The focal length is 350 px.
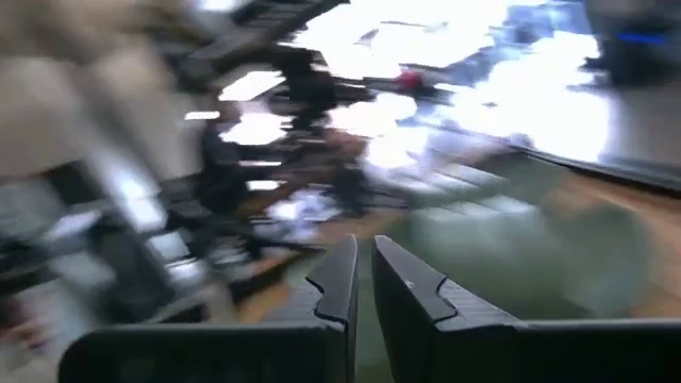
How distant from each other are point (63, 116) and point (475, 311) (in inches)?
149.43

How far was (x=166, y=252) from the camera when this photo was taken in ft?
9.540

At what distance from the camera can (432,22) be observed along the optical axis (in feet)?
10.341

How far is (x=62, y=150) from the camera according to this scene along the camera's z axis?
2.888 meters

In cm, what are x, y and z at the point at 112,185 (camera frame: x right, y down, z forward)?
(-198.8, -5.5, 300.5)

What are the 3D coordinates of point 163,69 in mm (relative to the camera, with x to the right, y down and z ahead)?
(-1680, -1163, 3277)

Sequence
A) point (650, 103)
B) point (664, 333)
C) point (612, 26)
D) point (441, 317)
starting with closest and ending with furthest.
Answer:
point (664, 333)
point (441, 317)
point (650, 103)
point (612, 26)

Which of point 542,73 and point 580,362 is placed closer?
point 580,362

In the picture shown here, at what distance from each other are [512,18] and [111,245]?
3.837 meters

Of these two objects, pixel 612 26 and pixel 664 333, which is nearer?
pixel 664 333

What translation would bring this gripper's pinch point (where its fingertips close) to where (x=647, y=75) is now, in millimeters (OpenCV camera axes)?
(2391, -932, 2573)

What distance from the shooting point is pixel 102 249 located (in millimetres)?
2530

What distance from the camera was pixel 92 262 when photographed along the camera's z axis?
2474mm

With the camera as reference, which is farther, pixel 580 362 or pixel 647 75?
pixel 647 75

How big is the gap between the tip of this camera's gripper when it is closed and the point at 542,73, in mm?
3708

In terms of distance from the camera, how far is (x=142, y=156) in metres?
3.175

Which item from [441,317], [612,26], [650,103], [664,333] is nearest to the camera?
[664,333]

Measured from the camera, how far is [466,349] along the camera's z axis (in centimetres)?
4.8

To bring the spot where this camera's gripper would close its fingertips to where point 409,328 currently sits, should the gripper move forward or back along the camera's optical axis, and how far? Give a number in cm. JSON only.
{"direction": "back", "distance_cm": 3.8}

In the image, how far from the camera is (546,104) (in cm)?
306.9

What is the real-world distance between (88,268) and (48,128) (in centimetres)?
133.6

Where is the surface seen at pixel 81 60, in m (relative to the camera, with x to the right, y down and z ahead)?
(-2.306, -1.176, 3.060)

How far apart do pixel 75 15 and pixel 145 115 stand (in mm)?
998

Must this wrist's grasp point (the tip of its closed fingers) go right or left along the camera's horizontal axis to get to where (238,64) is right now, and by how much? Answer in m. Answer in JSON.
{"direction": "left", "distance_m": 0.969}

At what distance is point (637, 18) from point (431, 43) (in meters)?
1.548

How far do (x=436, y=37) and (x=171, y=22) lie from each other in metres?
2.455

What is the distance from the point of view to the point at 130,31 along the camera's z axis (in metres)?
3.169
